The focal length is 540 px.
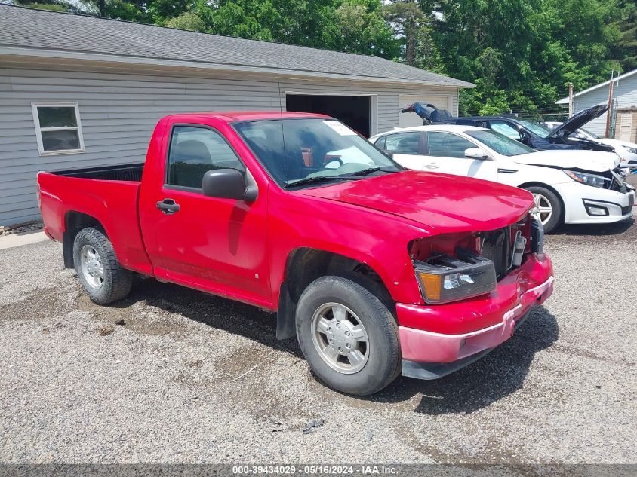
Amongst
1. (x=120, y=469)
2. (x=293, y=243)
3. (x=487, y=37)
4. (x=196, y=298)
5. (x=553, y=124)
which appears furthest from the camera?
(x=487, y=37)

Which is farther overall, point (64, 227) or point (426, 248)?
point (64, 227)

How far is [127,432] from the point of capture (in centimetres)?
326

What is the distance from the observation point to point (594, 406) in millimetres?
3292

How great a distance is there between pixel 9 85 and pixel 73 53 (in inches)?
49.7

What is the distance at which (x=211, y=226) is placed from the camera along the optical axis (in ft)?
13.4

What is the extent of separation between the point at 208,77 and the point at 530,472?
1235 centimetres

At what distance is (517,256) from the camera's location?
152 inches

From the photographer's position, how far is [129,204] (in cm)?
475

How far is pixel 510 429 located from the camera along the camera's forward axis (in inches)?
122

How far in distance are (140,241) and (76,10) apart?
3536 cm

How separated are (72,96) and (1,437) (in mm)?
8954

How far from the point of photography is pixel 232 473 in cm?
284

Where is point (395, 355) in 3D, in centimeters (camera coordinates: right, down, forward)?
(46, 70, 323)

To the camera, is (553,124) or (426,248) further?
(553,124)

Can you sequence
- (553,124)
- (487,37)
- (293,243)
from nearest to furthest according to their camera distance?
(293,243)
(553,124)
(487,37)

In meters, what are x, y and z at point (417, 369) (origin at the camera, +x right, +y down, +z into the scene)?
(0.59, 0.78, 3.18)

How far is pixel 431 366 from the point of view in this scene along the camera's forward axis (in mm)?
3195

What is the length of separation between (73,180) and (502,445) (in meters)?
4.53

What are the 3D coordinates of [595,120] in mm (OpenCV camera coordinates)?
(17561, -7474, 34113)

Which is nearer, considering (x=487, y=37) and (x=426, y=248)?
(x=426, y=248)

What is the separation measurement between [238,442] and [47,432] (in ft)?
4.02

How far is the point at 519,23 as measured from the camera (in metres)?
36.4
